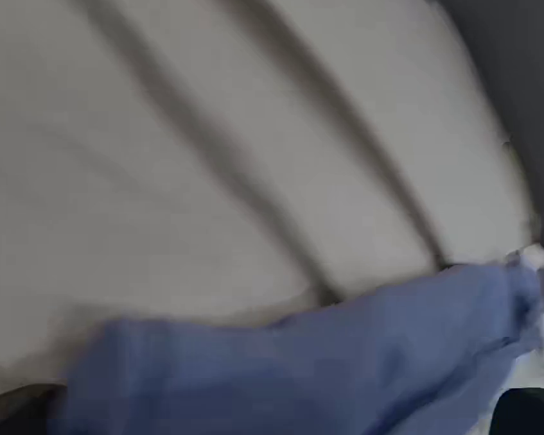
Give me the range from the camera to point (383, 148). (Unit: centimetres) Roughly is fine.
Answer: It's about 30 cm away.
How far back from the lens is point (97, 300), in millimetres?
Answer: 107 mm.
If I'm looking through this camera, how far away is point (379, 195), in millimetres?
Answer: It's 265 mm away.
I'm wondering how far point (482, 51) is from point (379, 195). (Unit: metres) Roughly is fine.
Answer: Looks like 1.21 m.
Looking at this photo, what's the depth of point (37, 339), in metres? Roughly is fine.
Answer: Looks like 0.09 m.
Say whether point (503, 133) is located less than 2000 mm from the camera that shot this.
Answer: Yes
